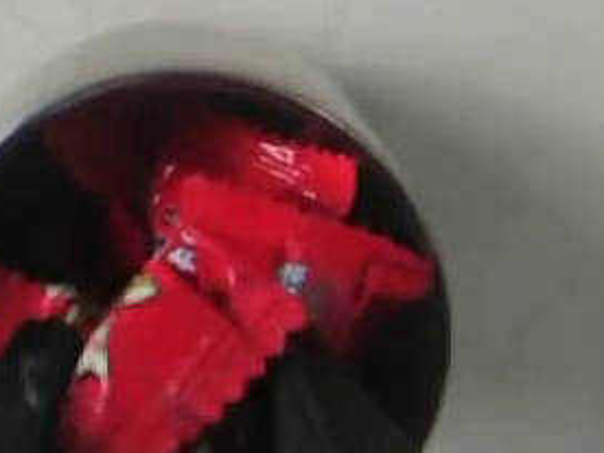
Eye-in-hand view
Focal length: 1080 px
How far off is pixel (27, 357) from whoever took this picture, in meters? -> approx. 0.103 m
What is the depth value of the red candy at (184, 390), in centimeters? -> approx. 10.4 cm
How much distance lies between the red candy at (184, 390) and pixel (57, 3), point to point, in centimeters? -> approx. 11.0 cm
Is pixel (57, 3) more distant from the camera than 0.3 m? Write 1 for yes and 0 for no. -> 0
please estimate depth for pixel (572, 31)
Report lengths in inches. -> approx. 8.0 in
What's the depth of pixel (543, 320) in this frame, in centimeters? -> approx. 21.5 cm
